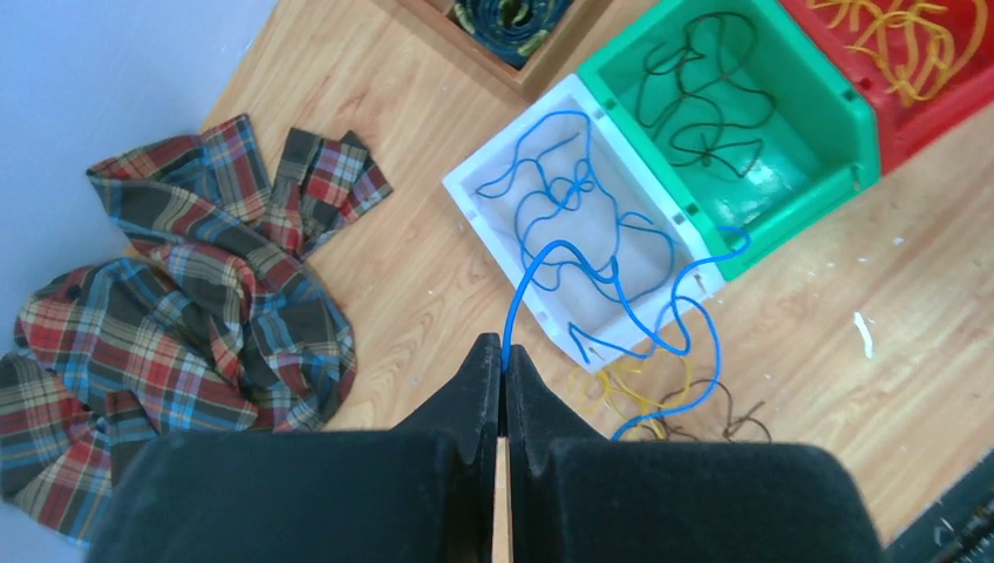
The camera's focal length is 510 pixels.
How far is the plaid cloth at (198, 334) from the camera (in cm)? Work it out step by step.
Physical size ~ 30.7 cm
Edge pixels: (29, 301), (355, 366)
Apparent size = sqrt((355 - 29)**2 + (366 - 301)**2) = 332 px
Distance = focal length * physical size / apparent size = 510 * 30.7 / 332 = 47.2 cm
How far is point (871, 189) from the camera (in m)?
0.368
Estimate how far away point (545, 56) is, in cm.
38.4
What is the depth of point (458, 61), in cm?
44.8
